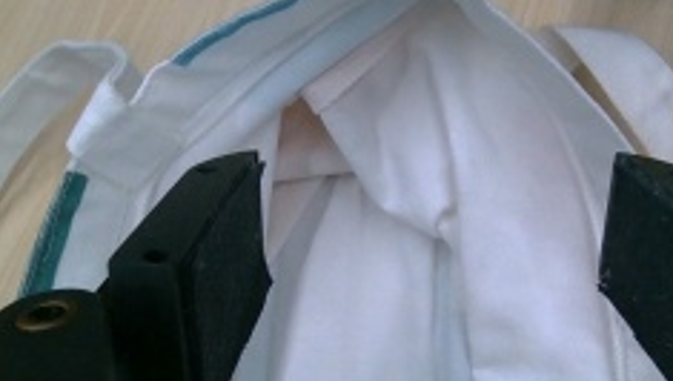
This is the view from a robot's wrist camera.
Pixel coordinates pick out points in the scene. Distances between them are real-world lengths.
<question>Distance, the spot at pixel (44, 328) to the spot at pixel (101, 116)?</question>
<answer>13.2 centimeters</answer>
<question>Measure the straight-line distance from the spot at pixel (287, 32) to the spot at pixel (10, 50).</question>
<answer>21.3 centimeters</answer>
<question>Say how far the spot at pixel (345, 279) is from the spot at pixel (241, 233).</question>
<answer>16.1 centimeters</answer>
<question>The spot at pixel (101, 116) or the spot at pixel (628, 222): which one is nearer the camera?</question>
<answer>the spot at pixel (628, 222)</answer>
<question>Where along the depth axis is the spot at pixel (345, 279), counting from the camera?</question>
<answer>25.5 centimeters</answer>
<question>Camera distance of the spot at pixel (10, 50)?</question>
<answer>34.8 centimeters</answer>
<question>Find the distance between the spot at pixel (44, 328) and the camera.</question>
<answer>7.2 centimeters</answer>
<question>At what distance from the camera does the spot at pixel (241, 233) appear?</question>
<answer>9.8 centimeters</answer>
